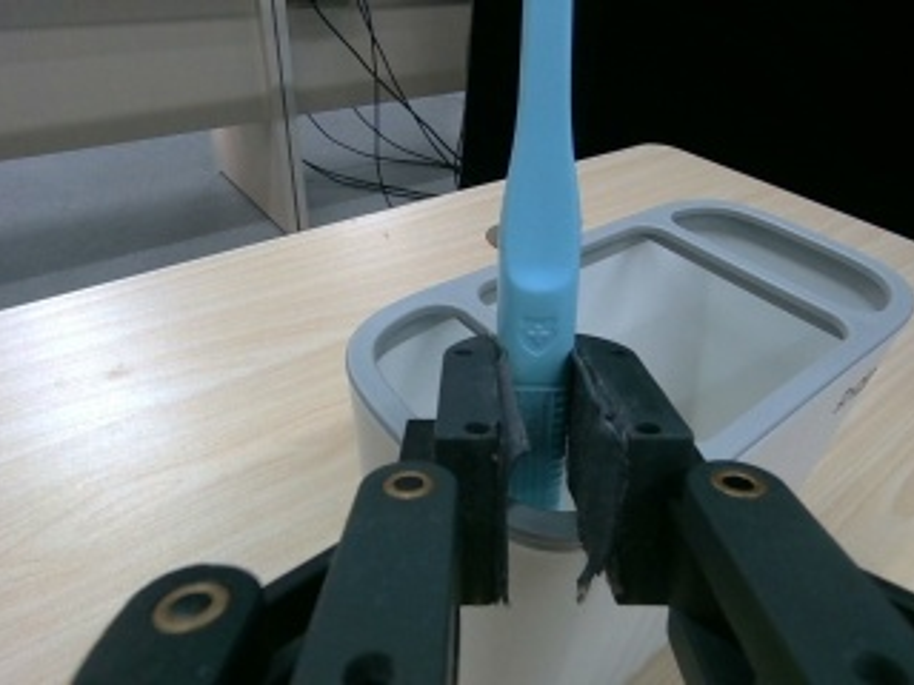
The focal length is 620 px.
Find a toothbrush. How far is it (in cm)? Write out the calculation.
Location: (541, 212)
Edges: (500, 252), (577, 254)
Size in the image = sqrt((577 - 500)^2 + (254 - 252)^2) = 77 px
Physical size: about 1.2 cm
Distance from the camera = focal length * physical size / size in the image = 620 * 1.2 / 77 = 9.7 cm
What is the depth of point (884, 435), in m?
0.29
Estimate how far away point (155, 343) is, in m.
0.31
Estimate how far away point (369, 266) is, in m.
0.38
